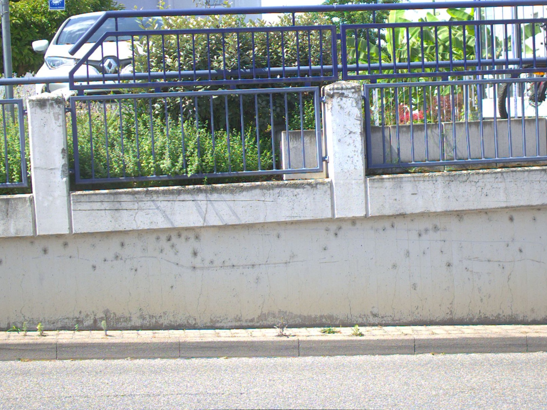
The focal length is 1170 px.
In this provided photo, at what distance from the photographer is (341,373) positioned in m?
9.30

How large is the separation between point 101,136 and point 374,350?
9.87ft

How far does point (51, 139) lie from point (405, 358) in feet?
11.5

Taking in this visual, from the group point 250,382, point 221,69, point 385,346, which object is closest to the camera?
point 250,382

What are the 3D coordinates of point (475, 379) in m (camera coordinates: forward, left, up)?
(8.92, -1.54, -1.32)

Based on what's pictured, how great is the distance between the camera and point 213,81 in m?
10.6

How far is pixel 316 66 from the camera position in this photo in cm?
1089

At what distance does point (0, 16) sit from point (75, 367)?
138 inches

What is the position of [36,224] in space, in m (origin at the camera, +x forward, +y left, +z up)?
(9.90, 2.00, -0.17)

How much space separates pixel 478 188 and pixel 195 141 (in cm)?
253

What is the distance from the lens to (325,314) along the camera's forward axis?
1036cm

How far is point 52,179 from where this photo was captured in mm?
9877

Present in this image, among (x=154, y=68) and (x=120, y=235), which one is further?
(x=154, y=68)

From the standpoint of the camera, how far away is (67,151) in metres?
9.89

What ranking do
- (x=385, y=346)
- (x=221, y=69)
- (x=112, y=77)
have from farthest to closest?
(x=112, y=77) → (x=221, y=69) → (x=385, y=346)

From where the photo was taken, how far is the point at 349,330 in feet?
33.9

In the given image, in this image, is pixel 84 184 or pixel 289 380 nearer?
pixel 289 380

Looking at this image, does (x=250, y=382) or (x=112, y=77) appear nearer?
(x=250, y=382)

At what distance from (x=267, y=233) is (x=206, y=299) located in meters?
0.77

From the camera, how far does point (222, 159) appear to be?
401 inches

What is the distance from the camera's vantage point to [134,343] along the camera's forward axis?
9750mm

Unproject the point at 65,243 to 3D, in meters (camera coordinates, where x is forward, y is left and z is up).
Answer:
(10.00, 1.77, -0.33)

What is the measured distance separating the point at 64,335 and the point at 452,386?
11.1 ft
